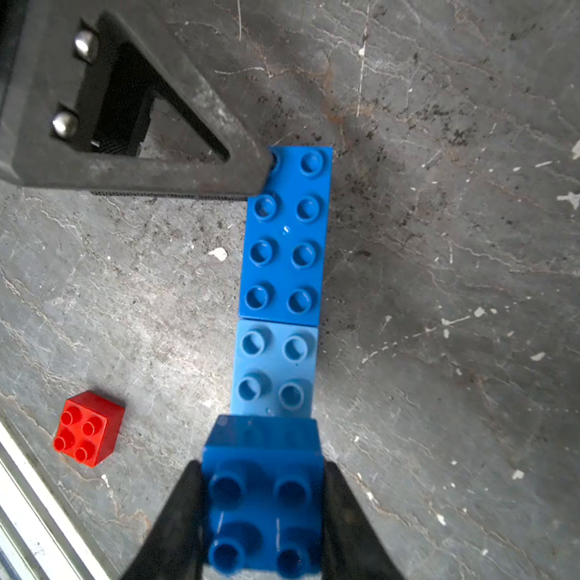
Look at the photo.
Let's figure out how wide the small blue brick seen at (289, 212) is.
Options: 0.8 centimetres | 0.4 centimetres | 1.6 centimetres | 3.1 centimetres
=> 3.1 centimetres
